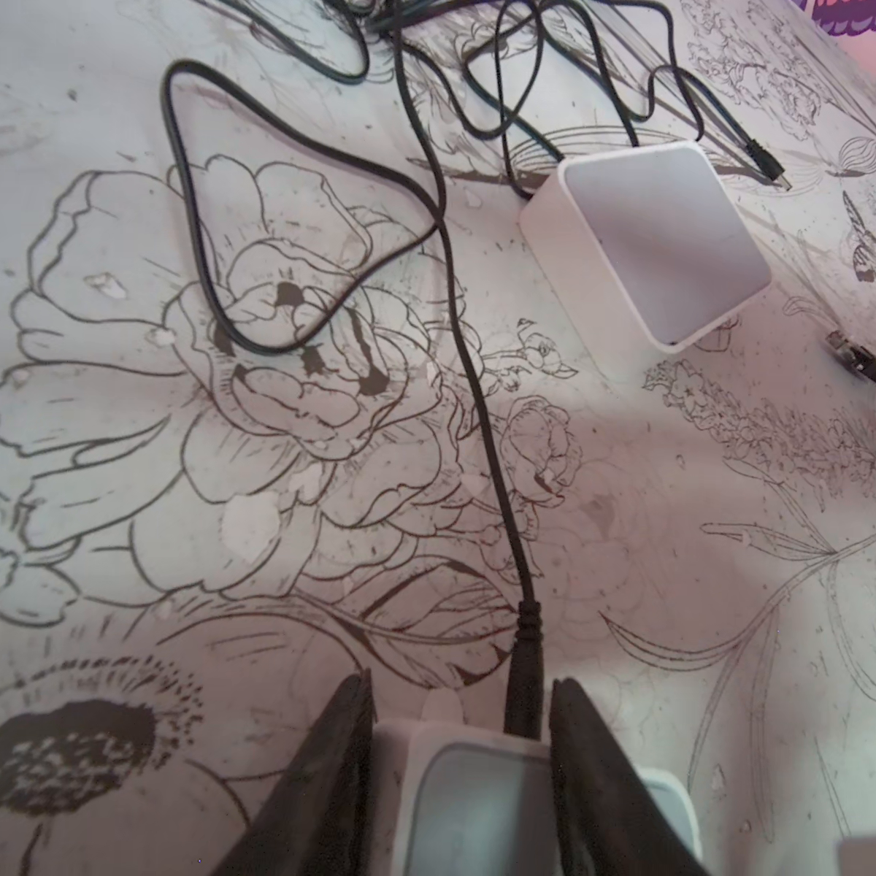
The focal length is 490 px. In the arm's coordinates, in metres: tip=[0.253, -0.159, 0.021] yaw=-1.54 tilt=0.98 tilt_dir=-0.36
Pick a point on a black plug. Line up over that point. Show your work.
Black plug: pixel (524, 661)
Spot straight below the gripper: (456, 712)
Gap right in the image: about 0.020 m
Gap up in the image: about 0.007 m
Image right, in the arm's axes = (cos(yaw), sin(yaw)) = (cos(-1.54), sin(-1.54)) = (0.031, -1.000)
Image up, in the arm's axes = (-sin(yaw), cos(yaw)) = (1.000, 0.031)
Move = gap right * image right + gap up * image up = 0.020 * (0.031, -1.000) + 0.007 * (1.000, 0.031) = (0.008, -0.020) m
New position = tip + move = (0.253, -0.159) + (0.008, -0.020) = (0.261, -0.179) m
Distance to move = sqrt(0.008^2 + (-0.020)^2) = 0.022 m
Lined up before the move (within 0.02 m)? 0.022 >= 0.02, so no
